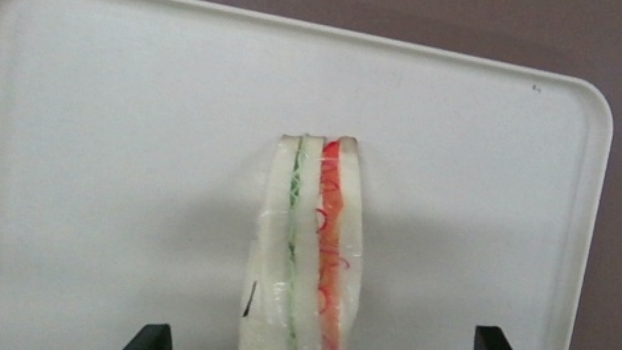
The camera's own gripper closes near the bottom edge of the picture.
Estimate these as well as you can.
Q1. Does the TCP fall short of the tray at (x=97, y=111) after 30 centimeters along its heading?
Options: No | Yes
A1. No

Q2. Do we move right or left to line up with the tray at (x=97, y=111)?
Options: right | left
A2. left

